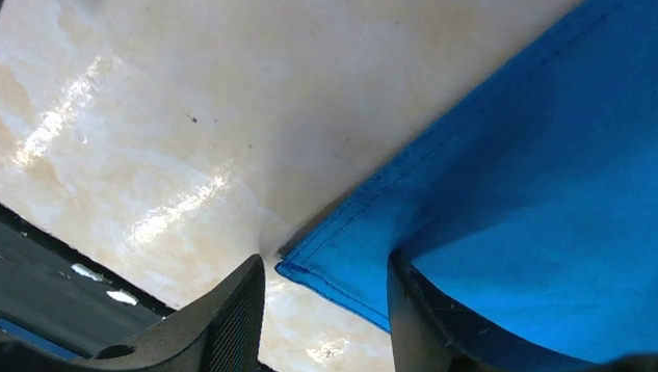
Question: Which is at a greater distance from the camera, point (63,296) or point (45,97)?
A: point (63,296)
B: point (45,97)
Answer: A

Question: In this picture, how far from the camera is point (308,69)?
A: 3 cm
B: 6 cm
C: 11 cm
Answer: C

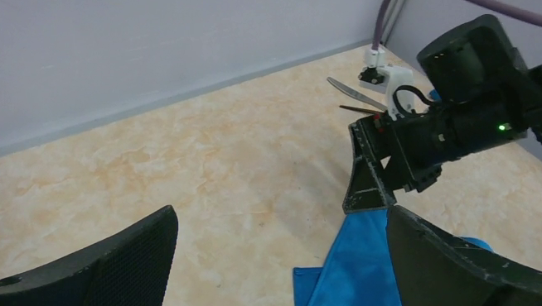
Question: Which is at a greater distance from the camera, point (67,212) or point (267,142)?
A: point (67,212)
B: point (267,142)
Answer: B

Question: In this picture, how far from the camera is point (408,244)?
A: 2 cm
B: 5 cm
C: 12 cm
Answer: C

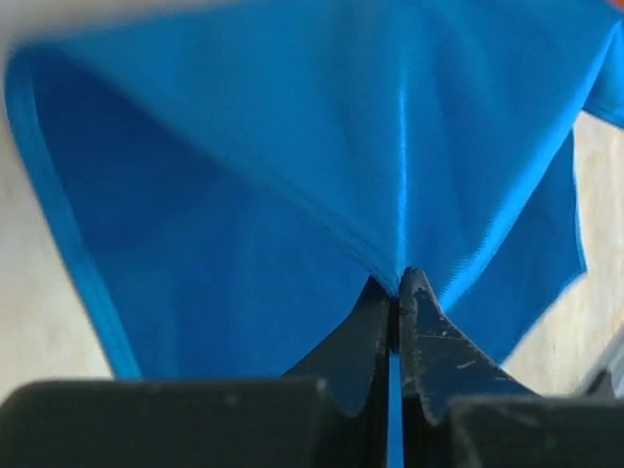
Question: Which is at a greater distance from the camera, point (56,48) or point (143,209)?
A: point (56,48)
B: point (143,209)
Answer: B

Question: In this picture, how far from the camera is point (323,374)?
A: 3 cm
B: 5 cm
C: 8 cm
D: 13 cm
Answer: C

